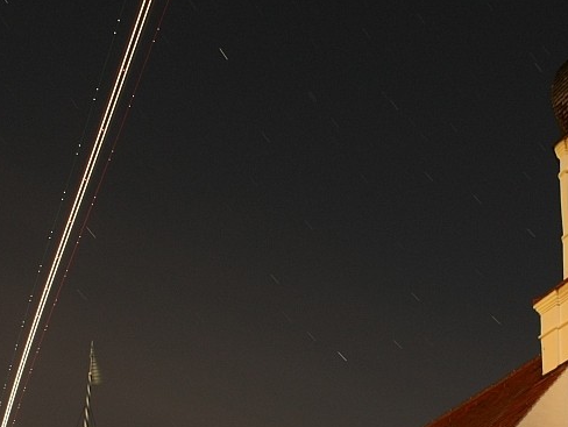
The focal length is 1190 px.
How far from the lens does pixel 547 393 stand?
28.0 meters

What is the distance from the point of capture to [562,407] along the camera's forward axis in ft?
92.3

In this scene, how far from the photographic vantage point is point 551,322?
3010 cm

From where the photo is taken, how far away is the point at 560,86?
1246 inches
